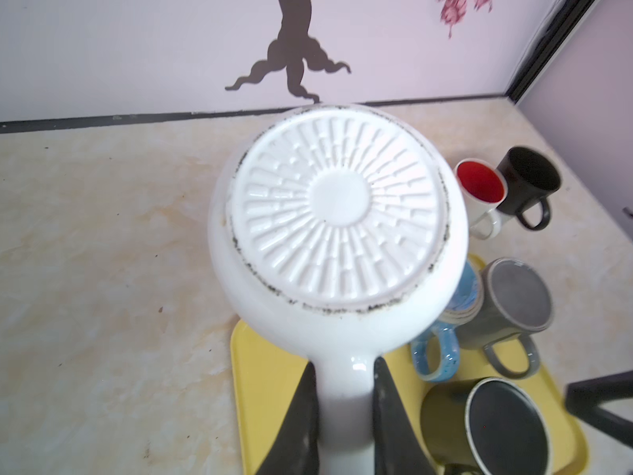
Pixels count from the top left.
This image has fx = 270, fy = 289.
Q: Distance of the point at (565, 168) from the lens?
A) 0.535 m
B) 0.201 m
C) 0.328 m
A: A
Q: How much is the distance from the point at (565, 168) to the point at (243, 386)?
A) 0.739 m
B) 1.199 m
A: A
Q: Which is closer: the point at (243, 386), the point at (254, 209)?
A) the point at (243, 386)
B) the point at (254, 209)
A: B
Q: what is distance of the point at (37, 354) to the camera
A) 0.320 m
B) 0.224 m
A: A
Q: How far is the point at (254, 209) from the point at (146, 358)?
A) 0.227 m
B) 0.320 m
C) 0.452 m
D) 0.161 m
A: B
